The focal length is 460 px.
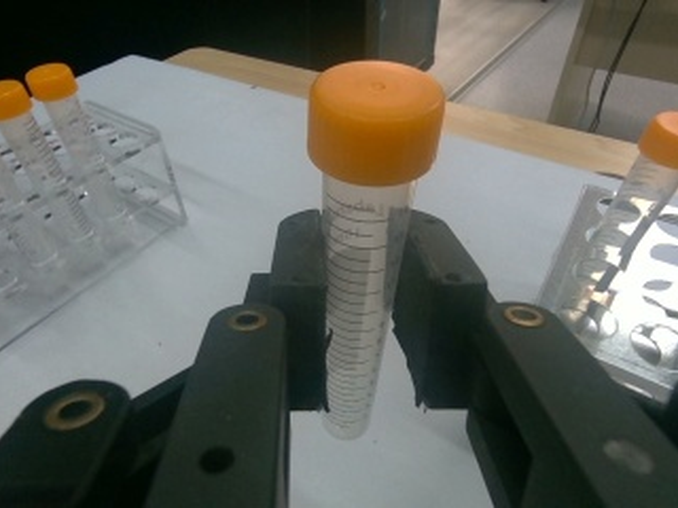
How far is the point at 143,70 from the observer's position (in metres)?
0.53

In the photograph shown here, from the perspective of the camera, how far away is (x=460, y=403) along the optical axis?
83mm

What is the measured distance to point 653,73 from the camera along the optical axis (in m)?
1.23

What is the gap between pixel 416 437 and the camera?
209mm

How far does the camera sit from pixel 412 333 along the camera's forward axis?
0.09 meters

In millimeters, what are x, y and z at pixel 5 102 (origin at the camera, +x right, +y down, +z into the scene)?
(-153, -69, 205)

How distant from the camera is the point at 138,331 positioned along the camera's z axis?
256mm

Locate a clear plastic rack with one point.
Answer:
[153, 202]

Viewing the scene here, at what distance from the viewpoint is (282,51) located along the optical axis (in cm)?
142.6

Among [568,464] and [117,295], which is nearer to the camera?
[568,464]

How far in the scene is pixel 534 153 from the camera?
0.41 m

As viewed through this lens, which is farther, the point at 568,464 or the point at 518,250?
the point at 518,250

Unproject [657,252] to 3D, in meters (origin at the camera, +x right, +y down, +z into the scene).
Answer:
(0.128, 0.000, 0.188)

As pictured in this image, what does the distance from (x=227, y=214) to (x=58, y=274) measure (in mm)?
114

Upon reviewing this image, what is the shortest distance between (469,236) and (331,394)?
0.22m

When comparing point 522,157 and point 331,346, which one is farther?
point 522,157

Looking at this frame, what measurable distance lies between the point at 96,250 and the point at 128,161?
0.195 feet

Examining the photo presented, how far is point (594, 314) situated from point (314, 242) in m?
0.13
